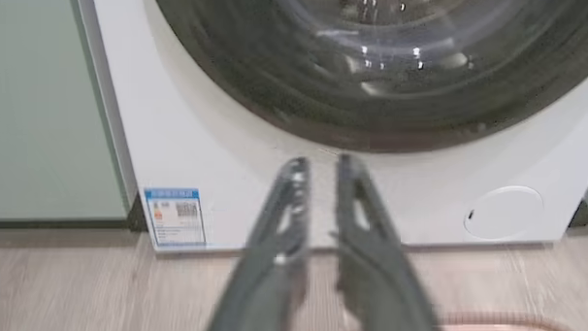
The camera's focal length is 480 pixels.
Pixel x=306, y=108 lies at roughly 50.8 cm from the camera.
Pixel x=8, y=311 sits 68.1 cm from the camera.
Pixel x=384, y=0 sits 48.3 cm from the camera.
Out of pixel x=210, y=115 and pixel x=475, y=189, the one further from the camera is pixel x=475, y=189.
The camera sees pixel x=324, y=7 at a depth of 48.2 cm.
Pixel x=384, y=0 lies at a distance from pixel x=475, y=189 of about 29.7 cm.
